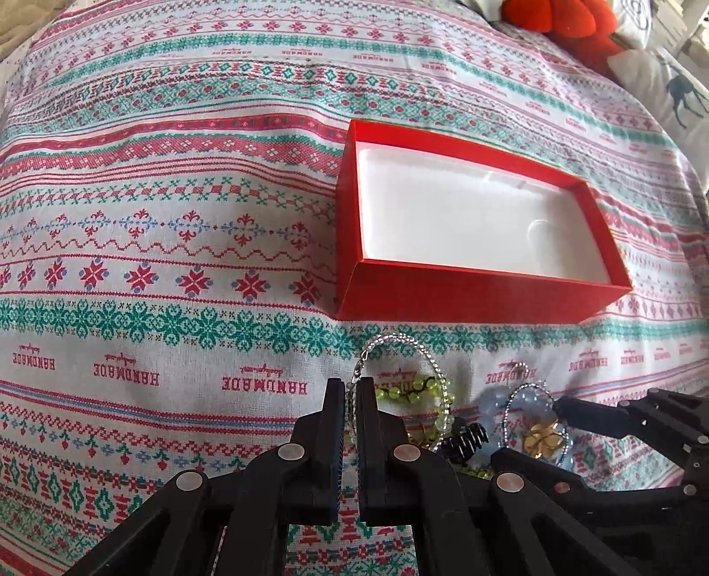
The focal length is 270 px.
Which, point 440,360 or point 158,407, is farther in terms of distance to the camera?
point 440,360

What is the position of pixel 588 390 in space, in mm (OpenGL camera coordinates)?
(164, -65, -178)

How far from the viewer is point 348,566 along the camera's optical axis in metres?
0.114

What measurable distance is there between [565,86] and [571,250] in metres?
0.375

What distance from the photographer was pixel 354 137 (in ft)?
0.499

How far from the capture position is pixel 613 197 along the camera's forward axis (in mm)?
279

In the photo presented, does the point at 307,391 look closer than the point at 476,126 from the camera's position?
Yes

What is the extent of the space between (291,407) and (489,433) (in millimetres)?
107

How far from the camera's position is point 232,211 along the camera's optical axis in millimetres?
165

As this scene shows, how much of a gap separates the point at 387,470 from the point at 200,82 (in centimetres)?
28.1

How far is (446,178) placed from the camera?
0.178 meters

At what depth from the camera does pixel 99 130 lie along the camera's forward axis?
0.177m

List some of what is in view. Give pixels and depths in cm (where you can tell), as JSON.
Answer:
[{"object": "open red box", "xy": [478, 306], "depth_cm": 15.9}, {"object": "red plush toy", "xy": [562, 18]}, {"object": "clear bead bracelet", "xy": [417, 350]}]

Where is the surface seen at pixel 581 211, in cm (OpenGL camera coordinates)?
(16.9, 6.5, -19.4)

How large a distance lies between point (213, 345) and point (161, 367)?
1.10 inches

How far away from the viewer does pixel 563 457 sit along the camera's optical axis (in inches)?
6.26

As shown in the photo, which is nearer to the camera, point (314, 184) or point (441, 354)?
point (441, 354)

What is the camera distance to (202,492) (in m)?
0.061
